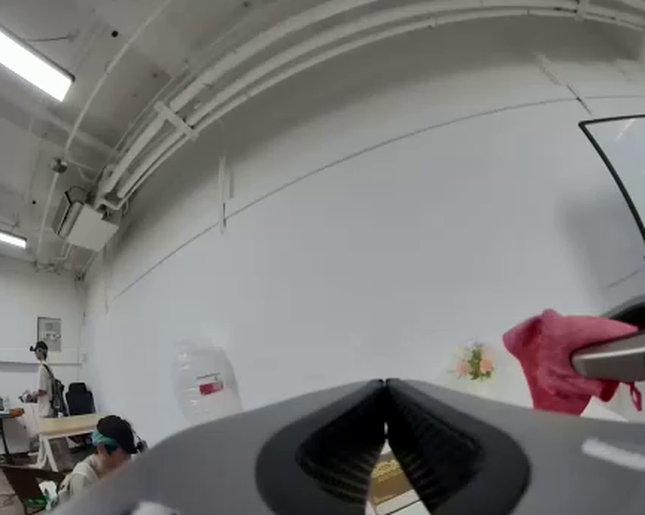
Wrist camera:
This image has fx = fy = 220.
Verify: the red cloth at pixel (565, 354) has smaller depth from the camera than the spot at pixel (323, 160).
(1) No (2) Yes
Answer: (2) Yes
